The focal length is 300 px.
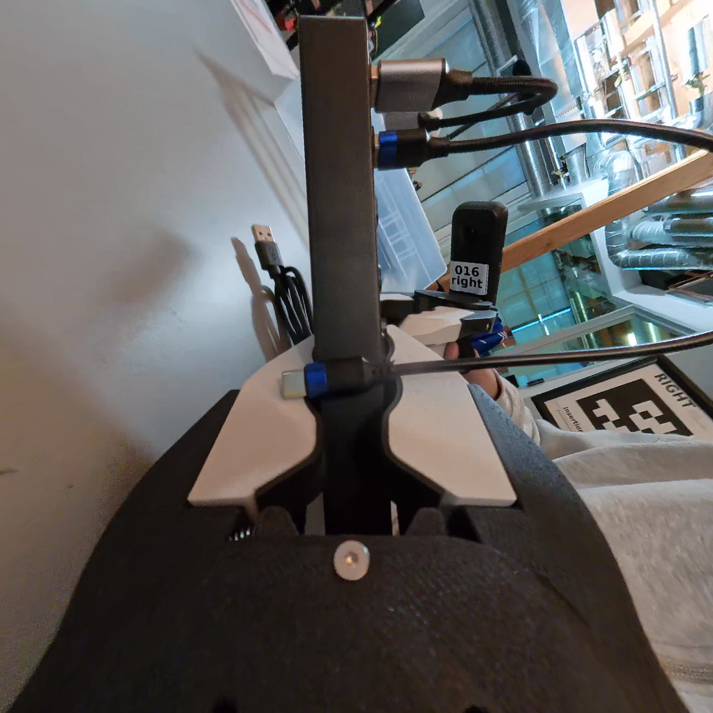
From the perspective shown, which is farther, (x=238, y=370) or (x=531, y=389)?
(x=531, y=389)

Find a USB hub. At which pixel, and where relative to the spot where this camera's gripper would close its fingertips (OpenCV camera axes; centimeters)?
(337, 200), offset (-0.4, -3.7, -5.5)

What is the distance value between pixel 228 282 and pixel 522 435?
15.5cm

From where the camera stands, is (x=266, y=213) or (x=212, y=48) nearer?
(x=266, y=213)

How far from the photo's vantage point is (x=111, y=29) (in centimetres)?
16.0

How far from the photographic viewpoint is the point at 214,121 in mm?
218

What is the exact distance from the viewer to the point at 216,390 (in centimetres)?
13.0

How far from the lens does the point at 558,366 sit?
4.125 meters

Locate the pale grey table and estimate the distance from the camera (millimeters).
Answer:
(116, 231), 118 millimeters

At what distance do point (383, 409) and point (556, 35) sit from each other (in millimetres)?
5636

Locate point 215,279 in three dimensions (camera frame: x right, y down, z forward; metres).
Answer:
(-0.074, -0.041, 0.157)

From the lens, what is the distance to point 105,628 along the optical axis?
0.046 metres

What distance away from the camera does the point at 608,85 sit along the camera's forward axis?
3.391m

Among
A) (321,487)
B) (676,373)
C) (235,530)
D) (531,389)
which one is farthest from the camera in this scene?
(531,389)

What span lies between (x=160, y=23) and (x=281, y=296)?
0.207m

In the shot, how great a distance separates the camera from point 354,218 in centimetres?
9.0

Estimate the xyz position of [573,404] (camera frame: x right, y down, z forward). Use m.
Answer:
(0.569, 0.126, 0.785)

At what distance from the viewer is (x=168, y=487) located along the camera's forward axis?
6.5 centimetres

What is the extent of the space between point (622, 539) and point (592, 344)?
5102 millimetres
